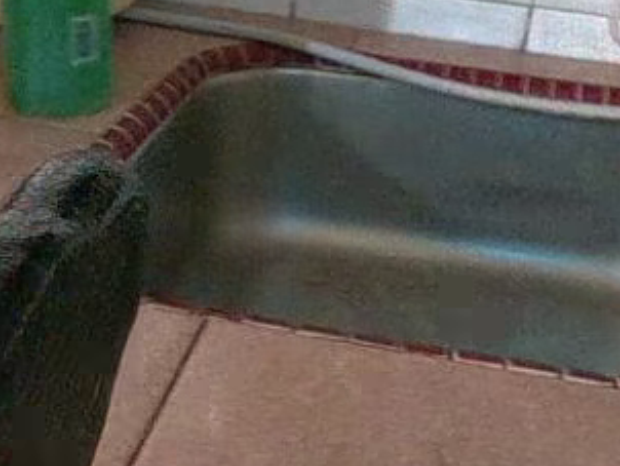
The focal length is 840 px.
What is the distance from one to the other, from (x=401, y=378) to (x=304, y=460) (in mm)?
50

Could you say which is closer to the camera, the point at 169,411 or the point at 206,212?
the point at 169,411

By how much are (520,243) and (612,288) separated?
0.075m

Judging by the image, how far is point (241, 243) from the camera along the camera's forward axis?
613 millimetres

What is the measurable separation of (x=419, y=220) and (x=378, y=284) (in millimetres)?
58

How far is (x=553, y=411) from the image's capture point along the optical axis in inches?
10.97

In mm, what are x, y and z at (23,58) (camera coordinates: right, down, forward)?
(-151, -93, 438)

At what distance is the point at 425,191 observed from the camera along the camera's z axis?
0.621 metres

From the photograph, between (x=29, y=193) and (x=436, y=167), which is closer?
(x=29, y=193)

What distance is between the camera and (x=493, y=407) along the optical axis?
0.915ft

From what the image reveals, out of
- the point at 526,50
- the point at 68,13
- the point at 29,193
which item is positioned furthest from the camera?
the point at 526,50

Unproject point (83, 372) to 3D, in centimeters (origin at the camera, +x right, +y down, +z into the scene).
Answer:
(-2.2, 1.3, 8.4)

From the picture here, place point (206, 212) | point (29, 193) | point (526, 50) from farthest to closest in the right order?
point (526, 50) → point (206, 212) → point (29, 193)

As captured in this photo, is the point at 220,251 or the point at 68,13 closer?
the point at 68,13

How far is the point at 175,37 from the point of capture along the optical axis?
1.942 ft

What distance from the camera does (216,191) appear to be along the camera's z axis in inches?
23.05

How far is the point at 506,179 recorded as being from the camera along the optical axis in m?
0.604

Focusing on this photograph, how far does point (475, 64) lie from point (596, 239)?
0.158m

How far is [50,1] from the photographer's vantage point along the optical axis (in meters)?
0.421

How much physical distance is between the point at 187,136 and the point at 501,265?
10.23 inches

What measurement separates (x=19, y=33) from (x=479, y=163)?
0.328 metres

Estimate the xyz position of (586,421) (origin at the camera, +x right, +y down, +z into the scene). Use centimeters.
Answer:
(9.1, 6.1, 27.6)

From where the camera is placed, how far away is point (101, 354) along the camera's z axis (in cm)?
9.0
